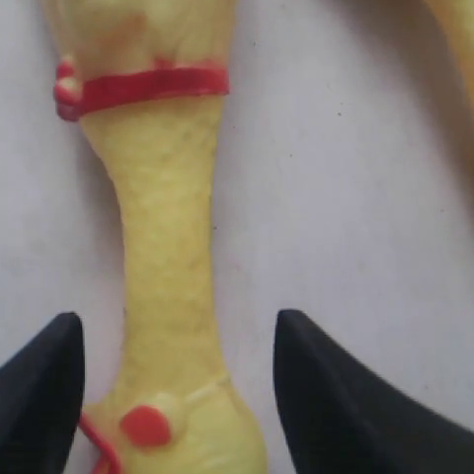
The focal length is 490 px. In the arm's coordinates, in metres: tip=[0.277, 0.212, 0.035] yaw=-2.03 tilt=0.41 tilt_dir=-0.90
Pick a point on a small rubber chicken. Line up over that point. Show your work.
Small rubber chicken: at (143, 68)
Spot straight below the gripper: (168, 333)
Offset right in the picture ≈ -0.010 m
Offset up in the picture ≈ 0.066 m
Picture right, in the arm's axes = (cos(yaw), sin(yaw)) = (cos(-2.03), sin(-2.03)) = (-0.443, -0.896)
Picture up, in the arm's axes = (-sin(yaw), cos(yaw)) = (0.896, -0.443)
Move = offset right · picture right + offset up · picture up = -0.010 · (-0.443, -0.896) + 0.066 · (0.896, -0.443) = (0.064, -0.020) m
Target = tip + move = (0.277, 0.212) + (0.064, -0.020) = (0.341, 0.192) m
Distance to move = √(0.064² + (-0.020)²) = 0.067 m
Lined up before moving (within 0.02 m)? 0.067 ≥ 0.02, so no
